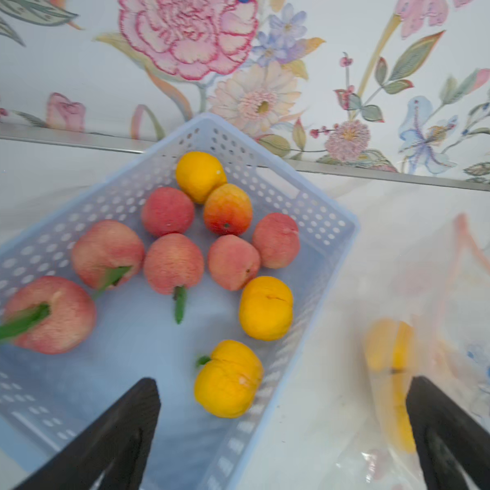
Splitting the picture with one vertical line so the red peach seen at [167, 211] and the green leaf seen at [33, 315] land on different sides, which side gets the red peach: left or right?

right

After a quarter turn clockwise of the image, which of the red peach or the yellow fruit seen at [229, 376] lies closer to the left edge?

the yellow fruit

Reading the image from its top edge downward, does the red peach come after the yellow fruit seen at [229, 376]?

no

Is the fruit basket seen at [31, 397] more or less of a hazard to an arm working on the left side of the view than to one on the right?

more

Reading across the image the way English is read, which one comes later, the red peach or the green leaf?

the red peach

